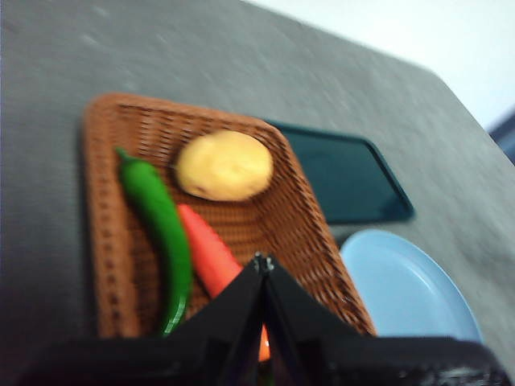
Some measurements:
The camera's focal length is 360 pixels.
Which way is the long orange-red carrot near (211,259), left or right of the gripper jaws?
left
Left or right of the claw is the brown wicker basket near (113,242)?
left
depth from camera for the brown wicker basket near (113,242)
Give it in millimeters.
226 mm
